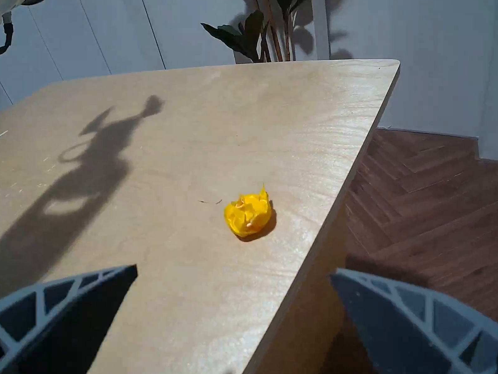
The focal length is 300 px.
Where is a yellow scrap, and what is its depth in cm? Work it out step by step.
Position in the image: (248, 214)
Edges: (226, 223), (271, 204)
Apparent size = √((271 − 226)² + (223 − 204)²) = 49 px
Actual size ≈ 3.9 cm
Distance = focal length × actual size / apparent size = 300 × 3.9 / 49 = 23.9 cm
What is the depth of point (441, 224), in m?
1.08
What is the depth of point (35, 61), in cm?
189.4
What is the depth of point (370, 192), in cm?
130.4
